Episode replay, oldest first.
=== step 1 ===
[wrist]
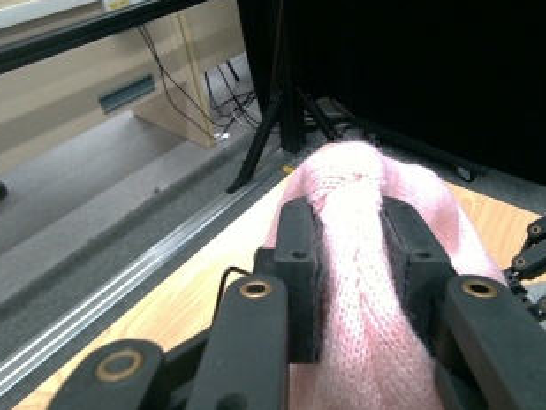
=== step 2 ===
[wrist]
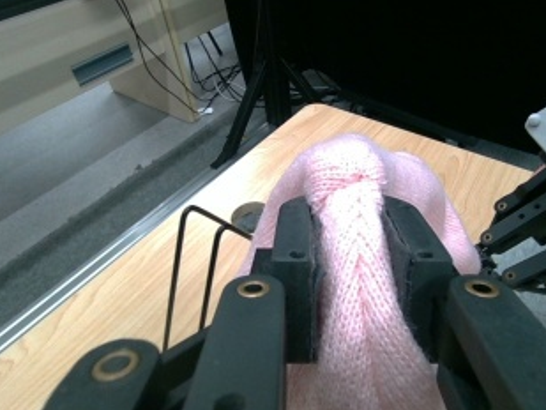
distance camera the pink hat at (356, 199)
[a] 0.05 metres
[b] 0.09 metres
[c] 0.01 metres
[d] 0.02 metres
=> b
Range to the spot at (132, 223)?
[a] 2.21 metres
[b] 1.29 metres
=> b
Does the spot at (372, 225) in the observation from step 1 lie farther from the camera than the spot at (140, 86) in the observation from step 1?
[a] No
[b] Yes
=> a
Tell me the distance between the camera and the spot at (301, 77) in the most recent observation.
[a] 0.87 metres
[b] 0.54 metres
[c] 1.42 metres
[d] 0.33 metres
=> c
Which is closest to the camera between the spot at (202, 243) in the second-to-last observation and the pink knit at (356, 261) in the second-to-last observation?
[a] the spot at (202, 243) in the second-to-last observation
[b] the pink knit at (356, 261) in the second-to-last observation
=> b
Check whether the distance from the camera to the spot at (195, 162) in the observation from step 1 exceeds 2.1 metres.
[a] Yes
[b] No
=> b
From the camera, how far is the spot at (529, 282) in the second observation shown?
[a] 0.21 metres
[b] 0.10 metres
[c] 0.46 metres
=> a
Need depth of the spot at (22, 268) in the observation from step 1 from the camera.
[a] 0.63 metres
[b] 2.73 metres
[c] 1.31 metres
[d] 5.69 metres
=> c
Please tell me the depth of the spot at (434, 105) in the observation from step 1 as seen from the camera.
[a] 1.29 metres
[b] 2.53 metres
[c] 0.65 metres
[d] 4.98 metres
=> a
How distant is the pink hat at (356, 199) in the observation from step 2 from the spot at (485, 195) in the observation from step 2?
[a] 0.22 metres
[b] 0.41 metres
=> b
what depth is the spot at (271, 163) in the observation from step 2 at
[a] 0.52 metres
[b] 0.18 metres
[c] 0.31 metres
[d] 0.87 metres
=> a
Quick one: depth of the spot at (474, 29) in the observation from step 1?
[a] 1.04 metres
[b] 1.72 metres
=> a
